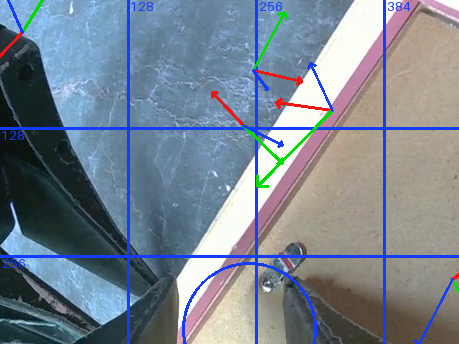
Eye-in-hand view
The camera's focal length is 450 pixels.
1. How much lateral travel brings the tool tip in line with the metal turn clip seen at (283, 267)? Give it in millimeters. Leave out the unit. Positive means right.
18
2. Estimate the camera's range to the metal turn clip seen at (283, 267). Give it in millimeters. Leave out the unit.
156
